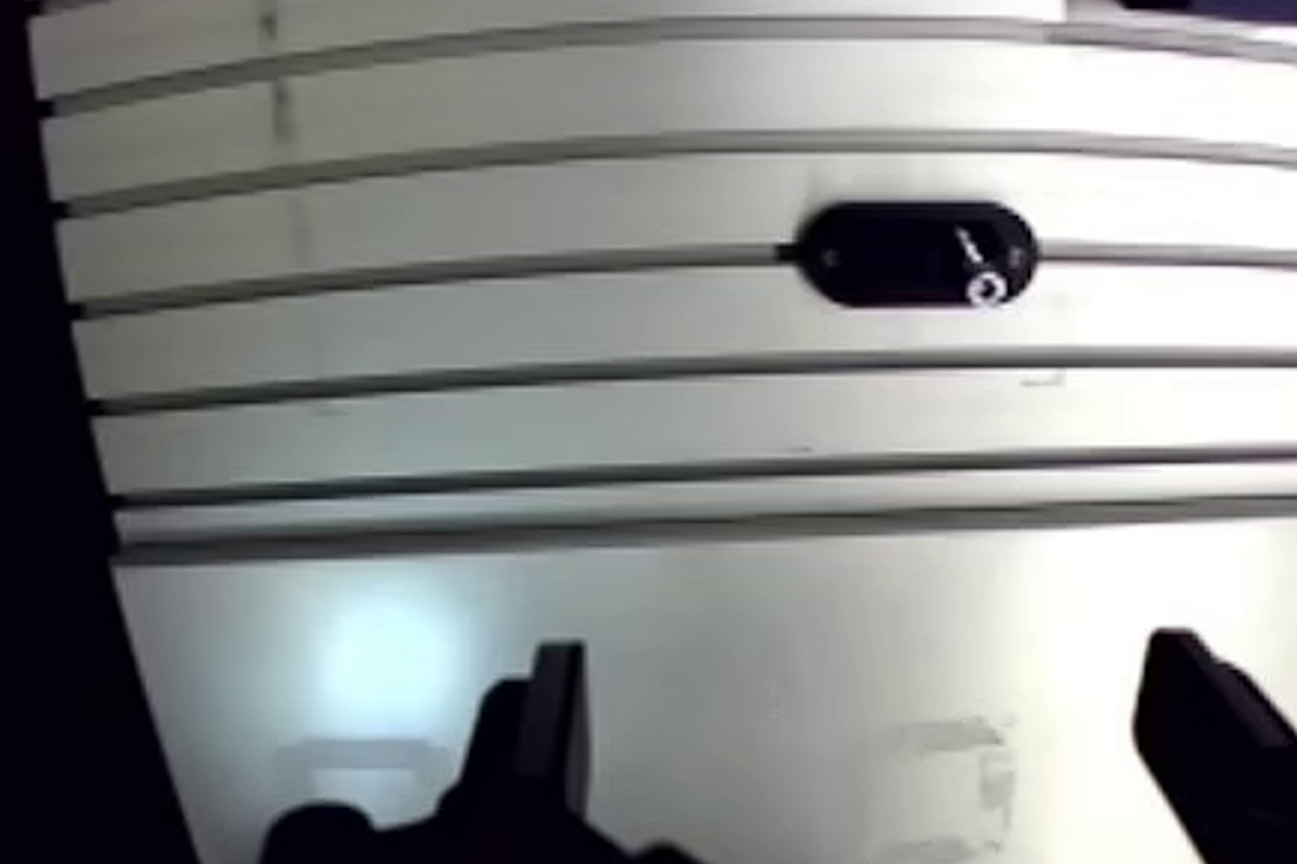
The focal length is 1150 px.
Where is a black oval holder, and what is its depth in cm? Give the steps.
Position in the image: (901, 255)
Edges: (781, 254), (1038, 254)
Apparent size = 1038 - 781 = 257 px
Actual size ≈ 11.4 cm
Depth = focal length * actual size / apparent size = 1150 * 11.4 / 257 = 51.0 cm
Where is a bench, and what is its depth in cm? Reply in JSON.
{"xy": [599, 557], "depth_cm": 53.5}
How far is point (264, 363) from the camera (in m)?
0.51
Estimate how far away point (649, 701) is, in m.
0.57
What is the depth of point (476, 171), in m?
0.47
